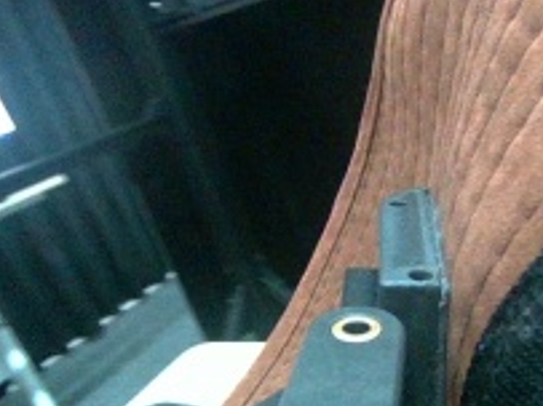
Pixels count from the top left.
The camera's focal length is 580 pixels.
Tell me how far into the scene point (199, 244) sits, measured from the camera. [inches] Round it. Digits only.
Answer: 65
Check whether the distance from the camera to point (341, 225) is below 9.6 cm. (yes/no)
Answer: No.
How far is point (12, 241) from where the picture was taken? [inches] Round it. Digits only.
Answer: 93
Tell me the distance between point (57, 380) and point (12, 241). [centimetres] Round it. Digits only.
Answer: 54
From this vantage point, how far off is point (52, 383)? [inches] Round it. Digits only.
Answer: 86
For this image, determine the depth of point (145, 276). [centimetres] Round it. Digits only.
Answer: 273
